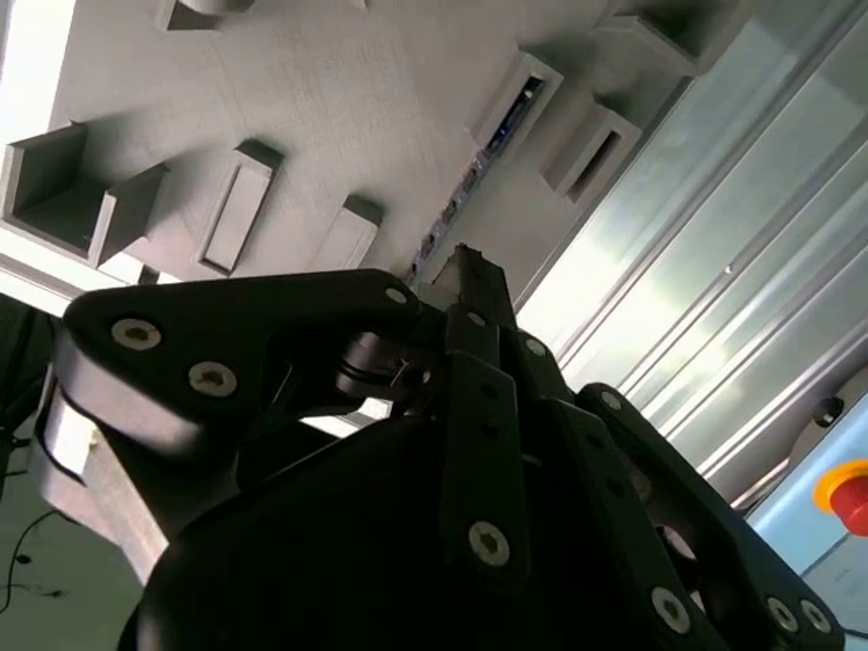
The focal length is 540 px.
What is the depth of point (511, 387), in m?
0.102
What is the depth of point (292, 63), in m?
0.202
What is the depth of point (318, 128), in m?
0.214
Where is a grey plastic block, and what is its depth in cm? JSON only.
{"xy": [248, 179], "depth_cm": 21.5}
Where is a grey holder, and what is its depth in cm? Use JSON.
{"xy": [61, 209], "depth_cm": 21.2}
